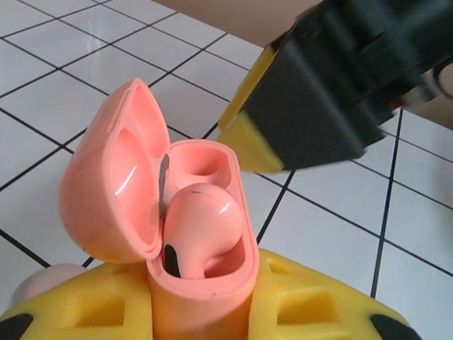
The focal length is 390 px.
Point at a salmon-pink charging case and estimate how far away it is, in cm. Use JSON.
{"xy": [113, 188], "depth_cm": 6.5}
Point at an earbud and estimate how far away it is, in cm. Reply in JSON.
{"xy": [203, 218], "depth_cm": 6.9}
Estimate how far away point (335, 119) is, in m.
0.166
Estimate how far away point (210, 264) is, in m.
0.073
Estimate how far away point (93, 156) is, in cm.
6.5
